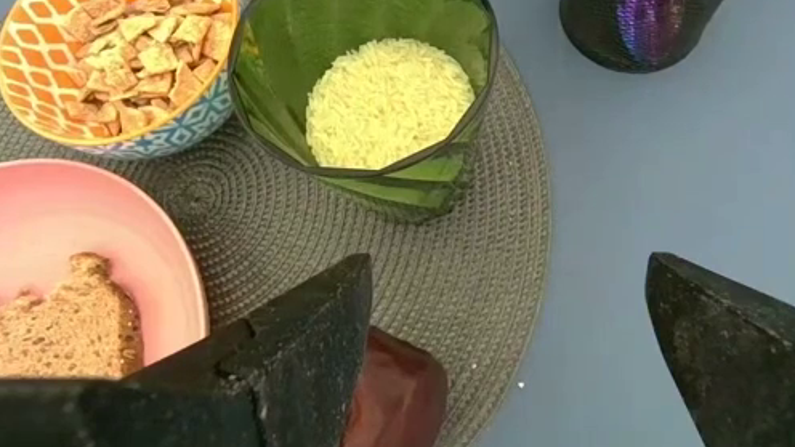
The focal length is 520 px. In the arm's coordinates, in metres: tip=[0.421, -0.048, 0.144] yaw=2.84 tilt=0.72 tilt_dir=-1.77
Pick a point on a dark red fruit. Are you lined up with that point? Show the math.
Dark red fruit: at (395, 393)
Going straight down, the gripper lands at: (504, 328)
Offset right in the image: about -0.036 m
Offset up in the image: about -0.027 m
Image right, in the arm's axes = (cos(yaw), sin(yaw)) = (cos(2.84), sin(2.84)) = (-0.955, 0.297)
Image up, in the arm's axes = (-sin(yaw), cos(yaw)) = (-0.297, -0.955)
Move = offset right * image right + offset up * image up = -0.036 * (-0.955, 0.297) + (-0.027) * (-0.297, -0.955) = (0.042, 0.015) m
Goal = tip + move = (0.421, -0.048) + (0.042, 0.015) = (0.463, -0.033) m
Length of the move = sqrt(0.042^2 + 0.015^2) = 0.045 m
Lined up (within 0.02 m)? 0.045 >= 0.02, so no
